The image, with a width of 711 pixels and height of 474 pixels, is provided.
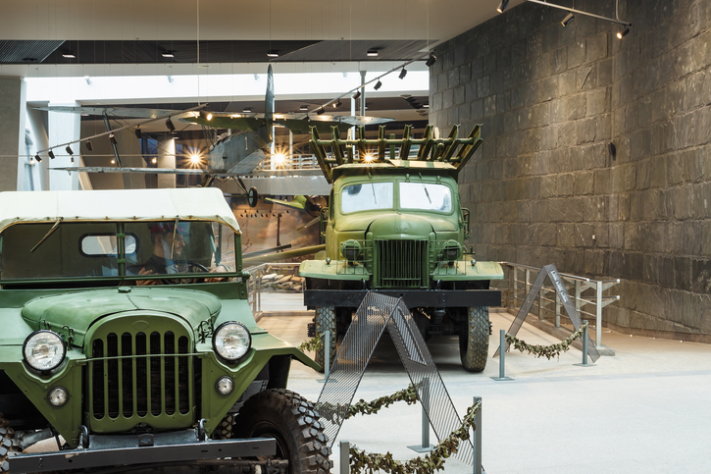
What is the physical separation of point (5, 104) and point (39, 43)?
163 inches

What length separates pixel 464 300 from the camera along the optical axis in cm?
921

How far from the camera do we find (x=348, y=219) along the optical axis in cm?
1031

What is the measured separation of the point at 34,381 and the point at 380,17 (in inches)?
649

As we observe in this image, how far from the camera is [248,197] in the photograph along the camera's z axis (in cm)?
2611

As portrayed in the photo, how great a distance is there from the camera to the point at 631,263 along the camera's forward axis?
14233 mm

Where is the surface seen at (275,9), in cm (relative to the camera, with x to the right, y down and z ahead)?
(-175, -493, 1821)

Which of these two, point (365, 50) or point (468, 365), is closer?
point (468, 365)

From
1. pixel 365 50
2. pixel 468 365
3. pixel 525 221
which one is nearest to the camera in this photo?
pixel 468 365

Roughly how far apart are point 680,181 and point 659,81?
1.75 metres

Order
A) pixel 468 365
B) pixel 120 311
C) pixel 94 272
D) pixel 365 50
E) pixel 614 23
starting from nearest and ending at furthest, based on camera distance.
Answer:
pixel 120 311
pixel 94 272
pixel 468 365
pixel 614 23
pixel 365 50

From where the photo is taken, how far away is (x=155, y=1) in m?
17.4

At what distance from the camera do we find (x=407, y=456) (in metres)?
5.80

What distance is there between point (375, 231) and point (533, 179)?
876 centimetres

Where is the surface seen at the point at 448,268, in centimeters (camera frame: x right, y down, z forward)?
(109, 37, 973)

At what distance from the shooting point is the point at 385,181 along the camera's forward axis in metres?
10.5

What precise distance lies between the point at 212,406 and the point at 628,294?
11593mm

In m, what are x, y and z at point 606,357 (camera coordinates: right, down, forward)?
(3.16, 1.52, 10.42)

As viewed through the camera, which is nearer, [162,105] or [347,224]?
[347,224]

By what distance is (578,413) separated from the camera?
23.6 ft

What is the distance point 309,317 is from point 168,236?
34.6 ft

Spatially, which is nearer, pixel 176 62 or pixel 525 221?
pixel 525 221

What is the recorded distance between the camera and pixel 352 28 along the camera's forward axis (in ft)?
65.7
